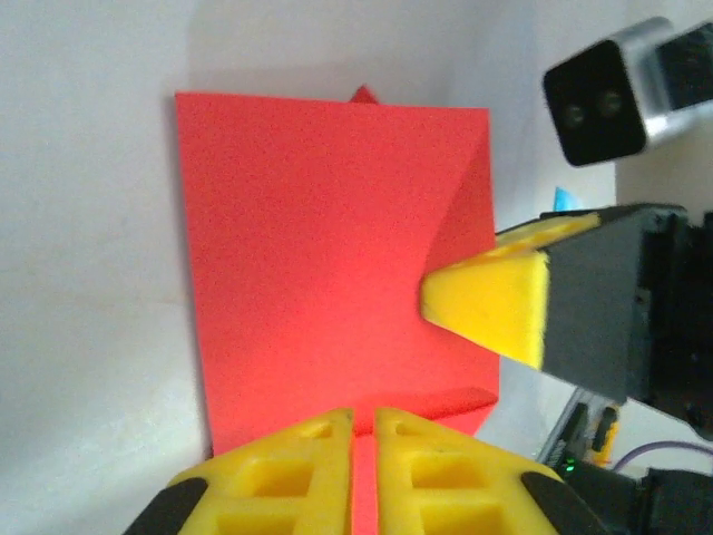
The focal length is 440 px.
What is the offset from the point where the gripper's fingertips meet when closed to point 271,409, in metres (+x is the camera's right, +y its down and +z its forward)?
(-0.027, 0.007, 0.034)

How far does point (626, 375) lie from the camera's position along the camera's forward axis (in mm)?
134

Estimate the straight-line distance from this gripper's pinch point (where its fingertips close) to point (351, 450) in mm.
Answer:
21

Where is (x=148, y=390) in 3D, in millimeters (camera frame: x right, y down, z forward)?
(-52, 31, 109)

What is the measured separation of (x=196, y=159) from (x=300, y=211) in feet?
0.099

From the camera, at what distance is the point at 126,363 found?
4.09 inches

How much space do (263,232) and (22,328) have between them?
0.057 m

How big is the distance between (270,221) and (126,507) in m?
0.080

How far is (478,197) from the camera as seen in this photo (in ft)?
0.488

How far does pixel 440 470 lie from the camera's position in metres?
0.072

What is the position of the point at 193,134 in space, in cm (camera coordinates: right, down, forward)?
(-4.0, -3.3, 10.7)

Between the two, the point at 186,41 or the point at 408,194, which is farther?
the point at 408,194

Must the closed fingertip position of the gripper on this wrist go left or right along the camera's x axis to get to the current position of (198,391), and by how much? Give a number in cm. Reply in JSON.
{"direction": "left", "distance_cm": 4.5}

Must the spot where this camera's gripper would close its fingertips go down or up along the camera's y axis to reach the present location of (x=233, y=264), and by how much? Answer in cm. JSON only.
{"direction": "up", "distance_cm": 3.5}

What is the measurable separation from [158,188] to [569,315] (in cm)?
11.7

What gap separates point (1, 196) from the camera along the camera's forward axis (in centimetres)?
8.3

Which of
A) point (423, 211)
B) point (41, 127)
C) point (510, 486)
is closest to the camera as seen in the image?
point (510, 486)

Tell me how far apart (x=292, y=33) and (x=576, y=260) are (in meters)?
0.107

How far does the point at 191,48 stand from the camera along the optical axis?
10.7cm

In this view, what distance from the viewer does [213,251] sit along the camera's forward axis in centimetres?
11.3

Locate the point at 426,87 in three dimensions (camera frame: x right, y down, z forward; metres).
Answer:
(0.029, -0.076, 0.186)

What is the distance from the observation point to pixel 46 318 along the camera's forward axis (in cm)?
9.0

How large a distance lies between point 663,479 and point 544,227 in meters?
0.323

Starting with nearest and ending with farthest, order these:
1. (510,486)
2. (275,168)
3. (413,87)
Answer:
(510,486), (275,168), (413,87)

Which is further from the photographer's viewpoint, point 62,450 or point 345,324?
point 345,324

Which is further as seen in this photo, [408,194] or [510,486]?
[408,194]

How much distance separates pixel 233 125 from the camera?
112 millimetres
